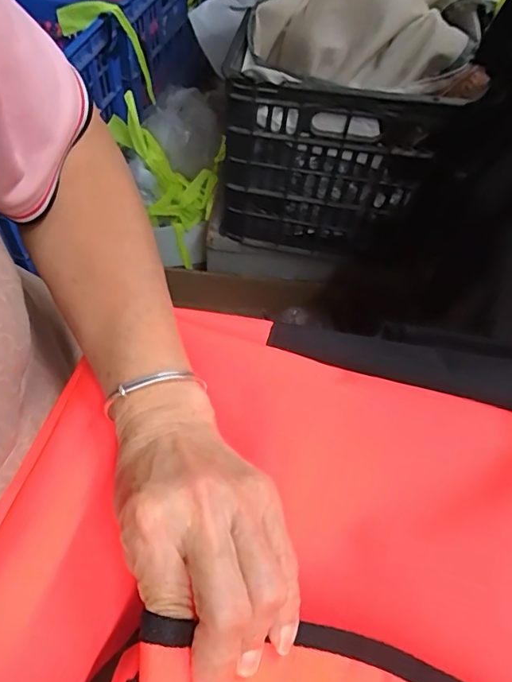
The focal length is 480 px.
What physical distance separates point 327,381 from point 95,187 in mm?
187

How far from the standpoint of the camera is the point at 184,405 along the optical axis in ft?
0.830

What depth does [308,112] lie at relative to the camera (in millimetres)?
654

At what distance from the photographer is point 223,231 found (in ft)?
2.791

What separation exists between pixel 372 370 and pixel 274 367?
0.196 ft

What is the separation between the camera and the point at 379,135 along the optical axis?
2.176 feet

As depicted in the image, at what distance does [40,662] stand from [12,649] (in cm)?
1.6

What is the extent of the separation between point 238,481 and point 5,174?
19.2cm

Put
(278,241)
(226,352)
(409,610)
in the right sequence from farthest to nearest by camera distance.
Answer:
1. (278,241)
2. (226,352)
3. (409,610)

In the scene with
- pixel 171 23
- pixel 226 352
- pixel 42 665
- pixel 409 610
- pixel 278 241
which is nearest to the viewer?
pixel 42 665

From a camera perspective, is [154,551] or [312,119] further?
[312,119]

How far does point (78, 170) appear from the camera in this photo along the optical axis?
28.5cm

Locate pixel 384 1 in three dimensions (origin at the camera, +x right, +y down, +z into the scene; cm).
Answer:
(14.3, -40.8, 64.5)

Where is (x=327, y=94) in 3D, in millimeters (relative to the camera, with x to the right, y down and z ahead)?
(77, -298, 630)

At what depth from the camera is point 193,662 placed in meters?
0.180

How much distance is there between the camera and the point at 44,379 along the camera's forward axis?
11.91 inches

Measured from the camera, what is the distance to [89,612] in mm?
229

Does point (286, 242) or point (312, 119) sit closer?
point (312, 119)

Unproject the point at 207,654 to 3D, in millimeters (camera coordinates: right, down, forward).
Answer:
(-20, 121, 175)

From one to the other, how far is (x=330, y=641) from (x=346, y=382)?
0.146 metres

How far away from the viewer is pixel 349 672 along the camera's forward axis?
21.4cm

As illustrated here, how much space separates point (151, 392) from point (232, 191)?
0.583 meters
